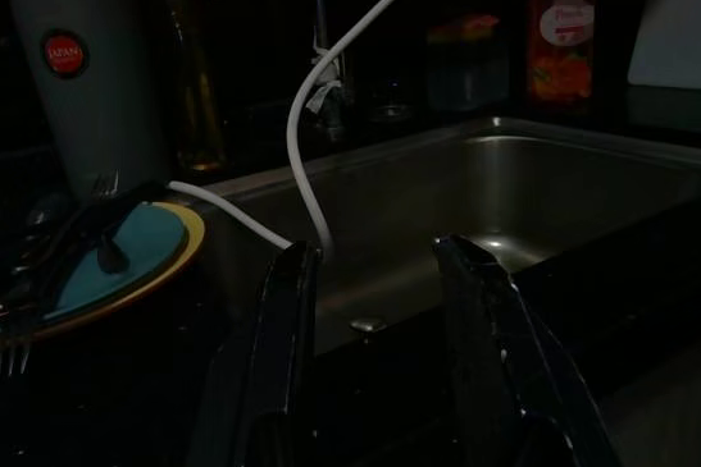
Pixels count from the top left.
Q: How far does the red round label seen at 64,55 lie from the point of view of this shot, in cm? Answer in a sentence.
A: The red round label seen at 64,55 lies at roughly 49.7 centimeters from the camera.
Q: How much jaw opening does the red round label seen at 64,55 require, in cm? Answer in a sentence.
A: To fit around the red round label seen at 64,55, the fingers should spread 3.8 centimeters.
